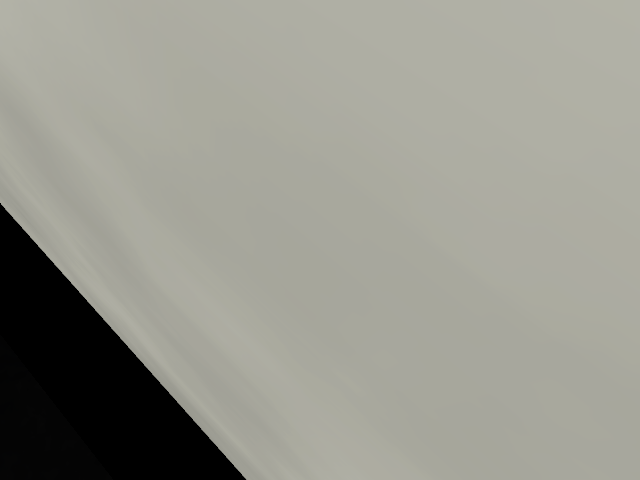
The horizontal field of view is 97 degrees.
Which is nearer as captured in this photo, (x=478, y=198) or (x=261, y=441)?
(x=478, y=198)

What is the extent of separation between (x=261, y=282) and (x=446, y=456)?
178mm

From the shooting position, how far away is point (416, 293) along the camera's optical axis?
0.453 ft

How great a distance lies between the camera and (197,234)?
0.250 m

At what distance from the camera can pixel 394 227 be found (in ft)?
0.415

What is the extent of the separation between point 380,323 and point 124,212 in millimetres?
331

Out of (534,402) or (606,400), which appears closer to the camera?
(606,400)

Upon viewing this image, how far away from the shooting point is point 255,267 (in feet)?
0.717

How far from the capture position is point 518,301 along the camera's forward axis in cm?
11.0

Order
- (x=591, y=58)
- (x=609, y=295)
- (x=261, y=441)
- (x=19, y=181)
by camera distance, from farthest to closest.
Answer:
(x=19, y=181) → (x=261, y=441) → (x=609, y=295) → (x=591, y=58)

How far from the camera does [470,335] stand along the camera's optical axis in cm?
13.2

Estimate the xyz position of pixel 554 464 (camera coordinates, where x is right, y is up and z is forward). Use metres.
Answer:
(0.116, -0.112, 0.141)

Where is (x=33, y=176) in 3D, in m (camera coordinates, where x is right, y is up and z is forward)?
(-0.565, 0.125, 0.559)

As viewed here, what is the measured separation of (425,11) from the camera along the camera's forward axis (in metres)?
0.083

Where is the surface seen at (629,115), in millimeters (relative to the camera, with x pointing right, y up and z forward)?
(77, 31, 70)

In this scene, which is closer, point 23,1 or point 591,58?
point 591,58

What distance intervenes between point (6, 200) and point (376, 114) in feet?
5.417

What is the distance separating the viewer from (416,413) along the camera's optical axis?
0.189 meters

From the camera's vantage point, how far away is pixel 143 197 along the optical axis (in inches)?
11.05

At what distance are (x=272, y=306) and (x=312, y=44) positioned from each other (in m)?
0.185

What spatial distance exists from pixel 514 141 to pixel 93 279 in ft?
3.284

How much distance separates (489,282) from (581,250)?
31 mm

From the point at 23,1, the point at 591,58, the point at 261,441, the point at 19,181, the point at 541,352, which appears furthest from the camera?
the point at 19,181
